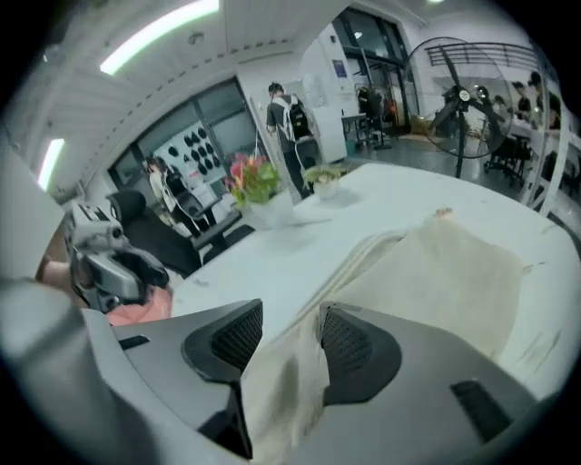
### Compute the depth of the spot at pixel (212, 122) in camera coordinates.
206.0 cm

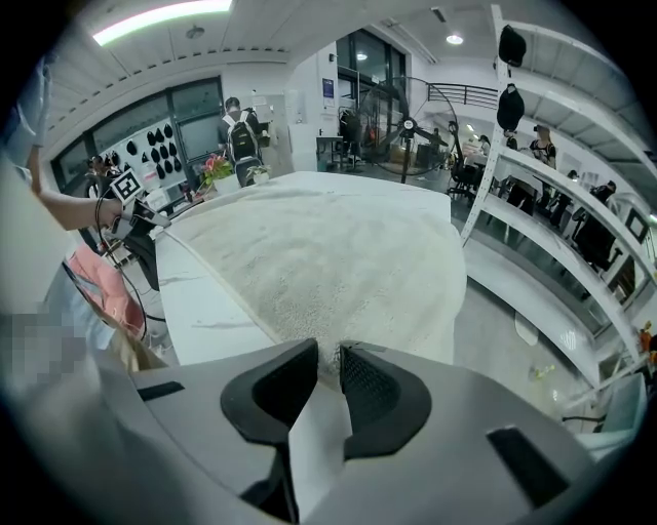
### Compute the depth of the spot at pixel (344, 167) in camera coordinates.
347.3 cm

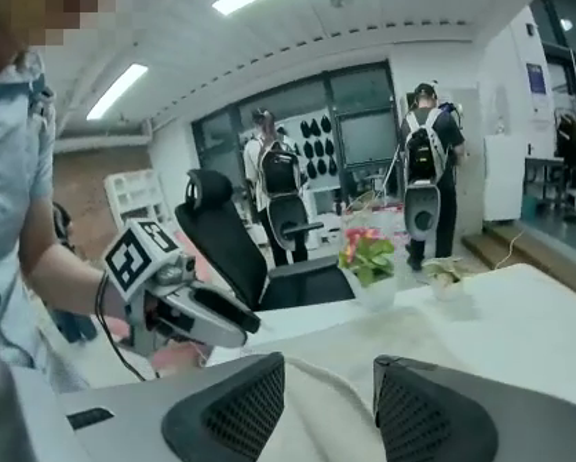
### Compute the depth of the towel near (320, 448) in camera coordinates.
14.2 cm

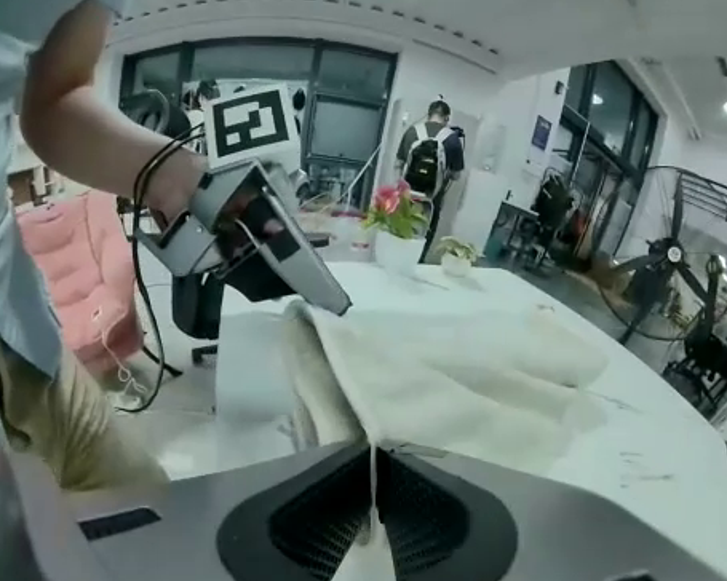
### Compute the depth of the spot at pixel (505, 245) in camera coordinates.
336.3 cm

